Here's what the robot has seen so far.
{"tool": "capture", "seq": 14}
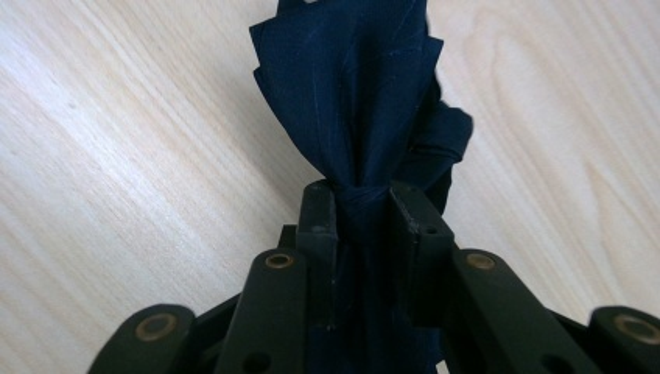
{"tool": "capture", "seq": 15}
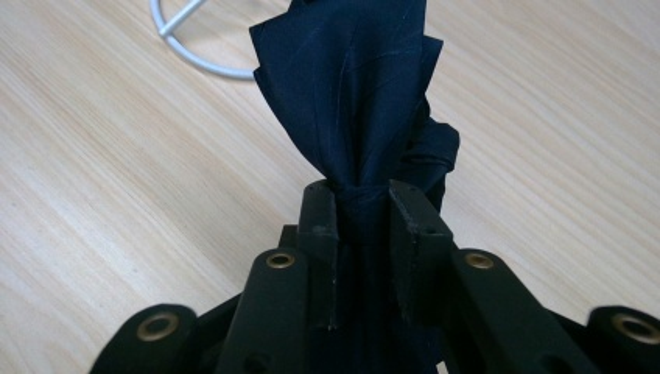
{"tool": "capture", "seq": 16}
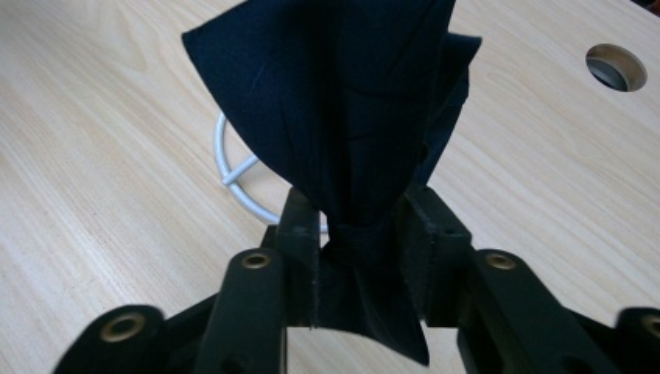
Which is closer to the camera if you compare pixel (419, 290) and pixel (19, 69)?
Pixel (419, 290)
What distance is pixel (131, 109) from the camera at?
~9.2 inches
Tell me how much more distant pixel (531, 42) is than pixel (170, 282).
~3.4 inches
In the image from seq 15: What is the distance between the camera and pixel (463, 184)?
~8.4 inches
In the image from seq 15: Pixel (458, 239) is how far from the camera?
~8.0 inches
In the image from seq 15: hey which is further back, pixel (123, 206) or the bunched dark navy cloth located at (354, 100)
Pixel (123, 206)
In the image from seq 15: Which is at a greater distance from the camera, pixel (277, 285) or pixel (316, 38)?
Pixel (316, 38)
